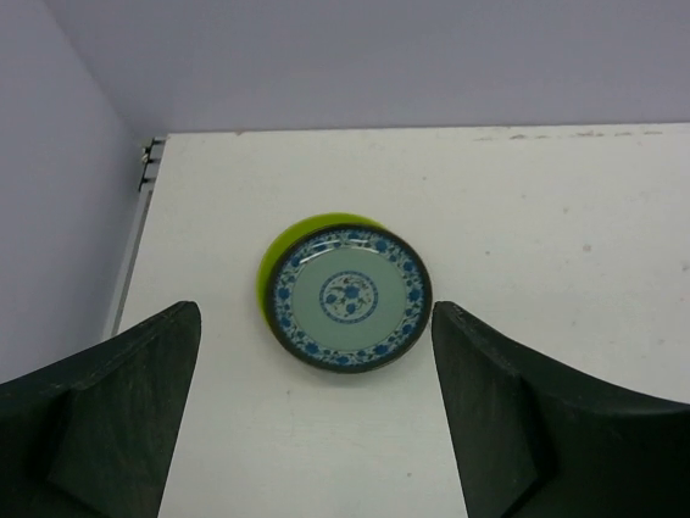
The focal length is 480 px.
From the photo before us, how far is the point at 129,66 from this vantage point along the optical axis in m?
0.49

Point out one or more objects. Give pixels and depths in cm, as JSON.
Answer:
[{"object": "green plate", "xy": [293, 237], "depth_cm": 47.1}, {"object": "teal-patterned plate", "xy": [351, 299], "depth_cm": 43.7}]

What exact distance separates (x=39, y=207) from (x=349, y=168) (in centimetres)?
30.7

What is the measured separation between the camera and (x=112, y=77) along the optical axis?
0.50 meters

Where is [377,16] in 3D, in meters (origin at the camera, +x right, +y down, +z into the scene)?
(0.029, -0.223, 0.436)

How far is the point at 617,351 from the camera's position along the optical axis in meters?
0.42

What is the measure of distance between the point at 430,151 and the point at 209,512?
1.373 feet

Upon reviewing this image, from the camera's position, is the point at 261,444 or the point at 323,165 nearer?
the point at 261,444

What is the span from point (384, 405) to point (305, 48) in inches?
13.66

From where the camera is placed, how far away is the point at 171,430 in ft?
0.41

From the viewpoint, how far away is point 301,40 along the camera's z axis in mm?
460

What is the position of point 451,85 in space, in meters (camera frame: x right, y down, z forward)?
(0.112, -0.182, 0.503)

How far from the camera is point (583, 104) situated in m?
0.52

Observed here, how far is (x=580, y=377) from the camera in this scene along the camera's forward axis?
3.45 inches

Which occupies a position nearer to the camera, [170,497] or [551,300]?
[170,497]

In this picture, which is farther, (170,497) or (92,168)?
(92,168)

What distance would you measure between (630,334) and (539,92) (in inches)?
10.24

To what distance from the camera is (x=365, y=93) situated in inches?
20.24
